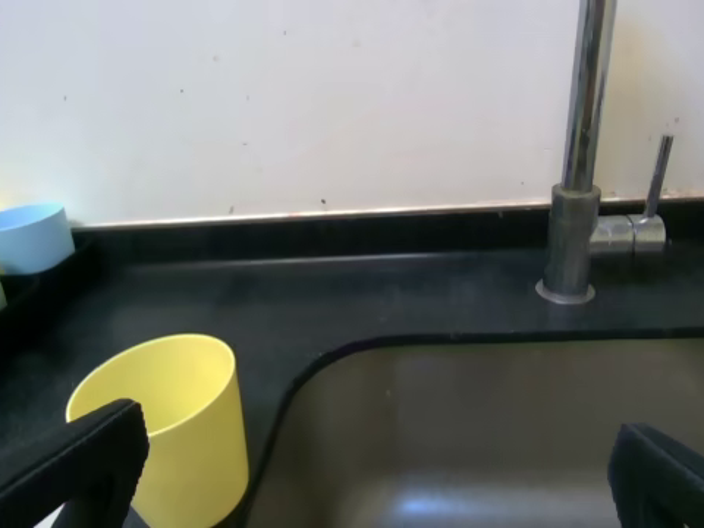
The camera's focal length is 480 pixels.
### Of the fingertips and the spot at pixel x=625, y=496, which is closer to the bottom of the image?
the spot at pixel x=625, y=496

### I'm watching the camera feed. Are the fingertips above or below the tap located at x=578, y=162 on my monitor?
below

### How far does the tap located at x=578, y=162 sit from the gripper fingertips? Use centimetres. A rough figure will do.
33

